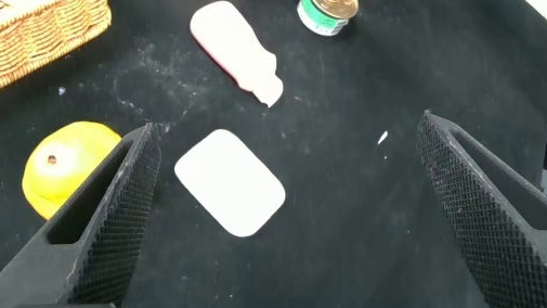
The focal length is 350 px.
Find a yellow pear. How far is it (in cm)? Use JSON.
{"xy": [66, 165], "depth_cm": 19.8}
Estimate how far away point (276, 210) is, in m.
0.313
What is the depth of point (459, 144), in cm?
10.6
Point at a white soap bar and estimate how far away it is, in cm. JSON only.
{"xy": [231, 182], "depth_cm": 29.5}
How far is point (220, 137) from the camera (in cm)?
31.2
